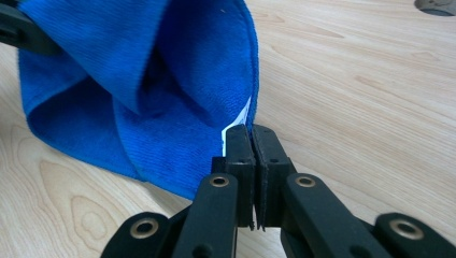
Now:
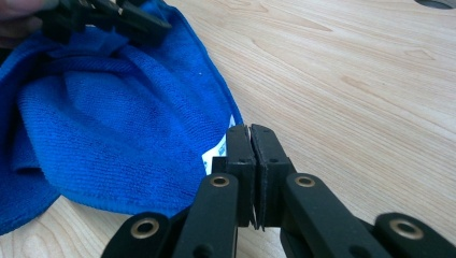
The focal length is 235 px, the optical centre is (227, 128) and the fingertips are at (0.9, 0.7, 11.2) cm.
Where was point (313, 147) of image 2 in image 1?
[333, 136]
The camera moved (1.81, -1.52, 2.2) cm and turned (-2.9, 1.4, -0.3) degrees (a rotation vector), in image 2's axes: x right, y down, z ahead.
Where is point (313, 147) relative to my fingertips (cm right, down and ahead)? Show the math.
Same point in image 1: (333, 136)
Lens distortion: small
Without the rotation = (333, 136) rotated by (2.9, -1.4, 0.3) degrees = (326, 125)
Disparity in y = 125 - 147 = -22 px
Pixels from centre = 125 - 128 = -3 px
Depth = (focal length * move down - pixels from centre * move ahead) / disparity = (235 * (-1.52) - (-3) * 2.2) / (-22) = (-357.2 - (-6.6)) / (-22) = -350.6 / (-22) = 15.9 cm
Right of the camera = (x - centre x) * depth / focal length = (313 - 227) * 15.9 / 235 = 5.8 cm
Down from the camera = (y - centre y) * depth / focal length = (147 - 128) * 15.9 / 235 = 1.3 cm
From the fingertips = (right, down, depth) - fingertips = (5.8, 1.3, 15.9) - (0.9, 0.7, 11.2) = (4.9, 0.6, 4.7) cm
Would the fingertips close on that exact spot? no
